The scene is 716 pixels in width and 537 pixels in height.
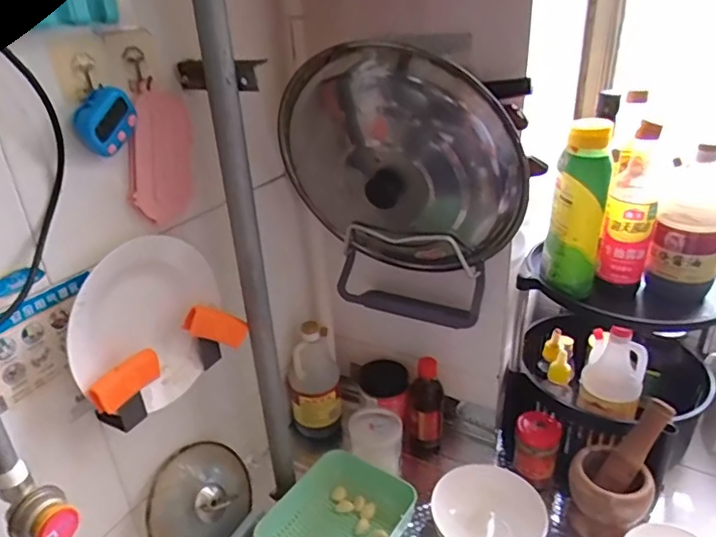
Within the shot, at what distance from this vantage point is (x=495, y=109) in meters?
0.574

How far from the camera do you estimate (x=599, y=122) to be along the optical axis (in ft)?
2.189

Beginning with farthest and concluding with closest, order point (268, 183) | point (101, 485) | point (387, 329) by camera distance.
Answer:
point (387, 329) > point (268, 183) > point (101, 485)

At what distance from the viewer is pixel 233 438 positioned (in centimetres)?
89.1

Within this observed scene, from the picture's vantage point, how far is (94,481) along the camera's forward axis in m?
0.613

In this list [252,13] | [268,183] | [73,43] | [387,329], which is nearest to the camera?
[73,43]

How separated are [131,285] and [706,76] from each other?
61.7 centimetres

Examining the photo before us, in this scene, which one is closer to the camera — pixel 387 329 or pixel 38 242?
pixel 38 242

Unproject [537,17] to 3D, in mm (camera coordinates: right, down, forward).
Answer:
(413, -578, 1233)

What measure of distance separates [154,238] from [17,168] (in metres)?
0.166

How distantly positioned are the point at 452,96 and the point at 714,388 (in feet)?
2.032

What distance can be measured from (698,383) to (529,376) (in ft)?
0.954

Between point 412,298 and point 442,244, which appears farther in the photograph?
point 412,298

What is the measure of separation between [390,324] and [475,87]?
1.477ft

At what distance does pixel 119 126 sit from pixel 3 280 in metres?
0.182

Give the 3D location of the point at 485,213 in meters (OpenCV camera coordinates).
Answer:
(0.174, -0.075, 0.732)

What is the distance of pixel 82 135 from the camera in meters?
0.507

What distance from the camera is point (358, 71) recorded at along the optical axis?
675 millimetres

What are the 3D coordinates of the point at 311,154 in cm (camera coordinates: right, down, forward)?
(-6.2, -15.2, 71.6)

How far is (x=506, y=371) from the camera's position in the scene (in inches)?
34.09

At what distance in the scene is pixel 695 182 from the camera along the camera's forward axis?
77.7cm

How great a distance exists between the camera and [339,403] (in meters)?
0.913
